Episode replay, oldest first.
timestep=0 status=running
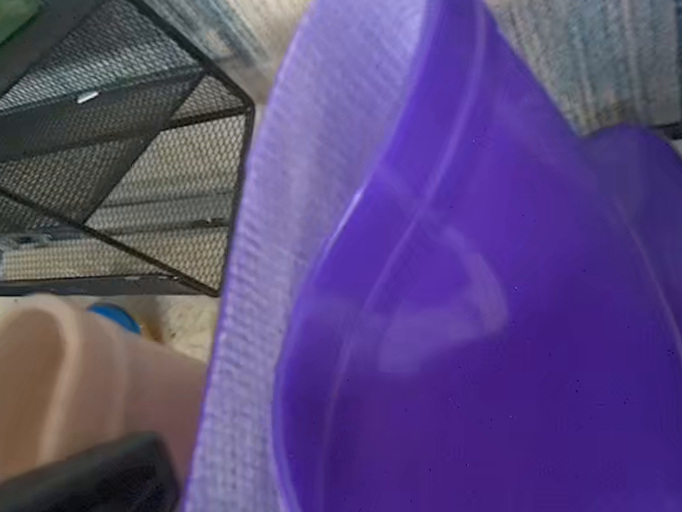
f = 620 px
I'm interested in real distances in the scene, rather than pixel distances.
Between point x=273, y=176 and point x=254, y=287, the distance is 0.8 inches.
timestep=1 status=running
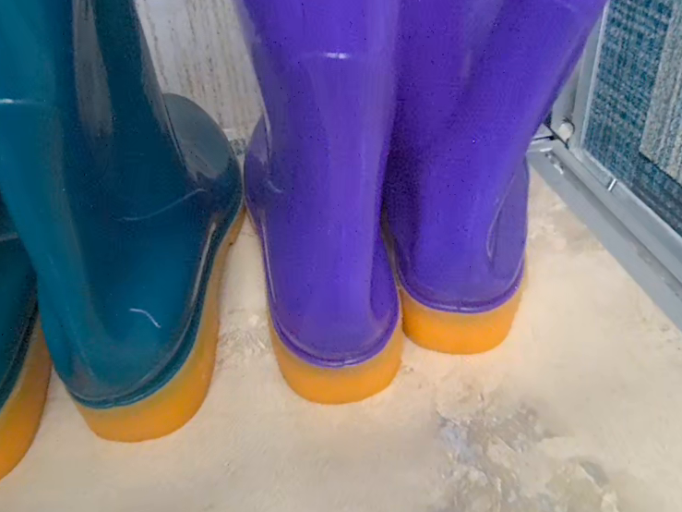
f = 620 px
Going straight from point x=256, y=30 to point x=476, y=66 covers 3.5 inches.
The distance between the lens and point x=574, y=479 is 9.7 inches.
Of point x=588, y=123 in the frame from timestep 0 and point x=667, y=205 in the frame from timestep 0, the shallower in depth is point x=667, y=205 in the frame from timestep 0.
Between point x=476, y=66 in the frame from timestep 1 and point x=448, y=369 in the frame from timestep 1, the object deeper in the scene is point x=448, y=369 in the frame from timestep 1.
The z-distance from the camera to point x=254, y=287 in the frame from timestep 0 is 4.5 inches.
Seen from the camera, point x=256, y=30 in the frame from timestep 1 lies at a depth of 6.9 inches.
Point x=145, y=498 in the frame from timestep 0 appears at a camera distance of 4.2 inches.
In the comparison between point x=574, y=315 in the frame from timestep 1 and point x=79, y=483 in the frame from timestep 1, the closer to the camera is point x=79, y=483 in the frame from timestep 1.
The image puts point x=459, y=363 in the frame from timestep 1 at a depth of 11.4 inches.
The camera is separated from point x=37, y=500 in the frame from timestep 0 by 3.3 inches.
